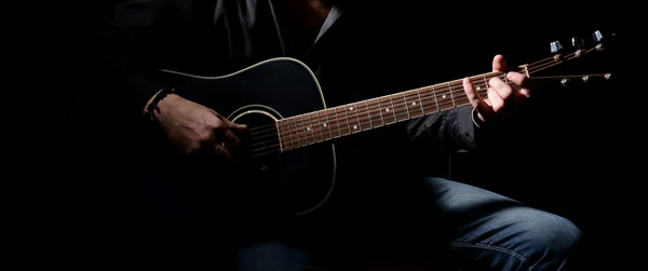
At its longest, the guitar neck measures roughly 432 millimetres.
The guitar neck located at <377, 112> and the guitar body located at <261, 114> are 214 millimetres apart.
The width across the guitar neck works out to 47 millimetres.
